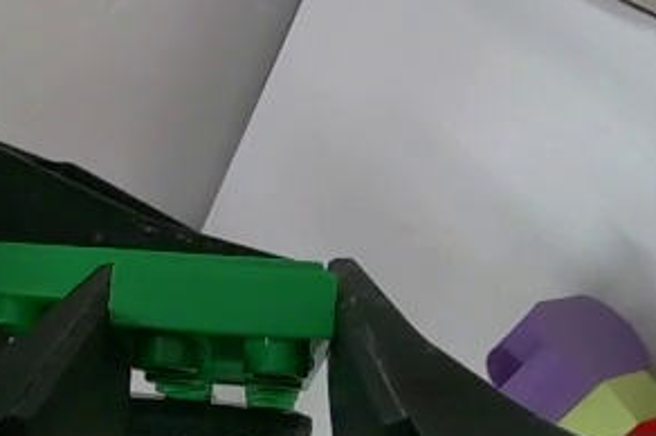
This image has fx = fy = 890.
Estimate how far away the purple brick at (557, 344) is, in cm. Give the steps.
True span ≈ 3.7 cm
Edge pixels: (535, 306), (585, 393)
Span in the image = √((585 − 535)² + (393 − 306)²) = 100 px
Depth = focal length × true span ÷ span in the image = 890 × 3.7 ÷ 100 = 32.9 cm
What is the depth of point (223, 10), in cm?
72.2
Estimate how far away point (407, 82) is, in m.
0.522
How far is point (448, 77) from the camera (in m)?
0.493
